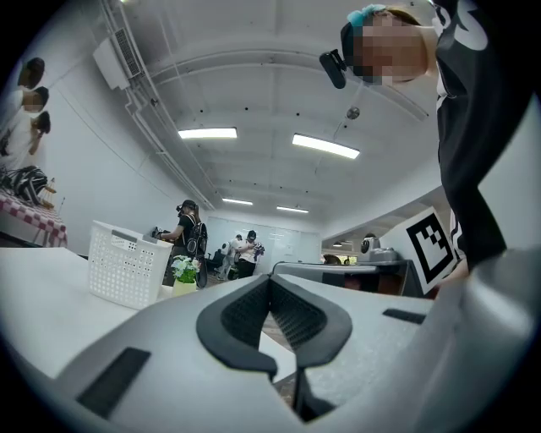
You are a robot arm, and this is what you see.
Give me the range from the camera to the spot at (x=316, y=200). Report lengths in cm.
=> 522 centimetres
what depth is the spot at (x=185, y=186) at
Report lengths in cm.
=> 402 centimetres
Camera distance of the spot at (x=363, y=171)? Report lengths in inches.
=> 125 inches
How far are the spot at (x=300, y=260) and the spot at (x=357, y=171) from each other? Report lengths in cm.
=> 394 centimetres
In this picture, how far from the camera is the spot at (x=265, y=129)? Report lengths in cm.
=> 261 centimetres
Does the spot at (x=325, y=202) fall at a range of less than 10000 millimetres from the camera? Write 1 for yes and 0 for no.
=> 1
